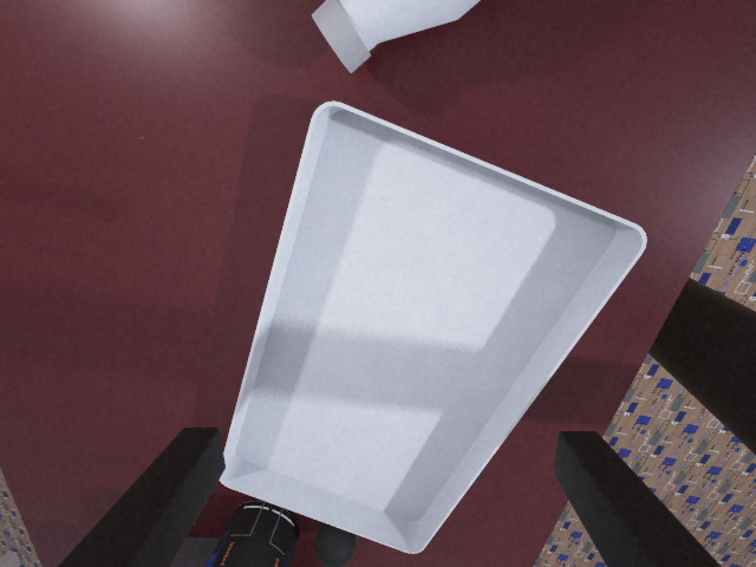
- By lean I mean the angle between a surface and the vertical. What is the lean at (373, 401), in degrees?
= 90
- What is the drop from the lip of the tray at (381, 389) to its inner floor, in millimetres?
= 28
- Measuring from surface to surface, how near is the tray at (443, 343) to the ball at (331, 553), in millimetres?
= 19
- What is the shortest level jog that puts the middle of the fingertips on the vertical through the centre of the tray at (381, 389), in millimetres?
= 93
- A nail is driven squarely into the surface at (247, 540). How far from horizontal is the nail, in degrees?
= 0
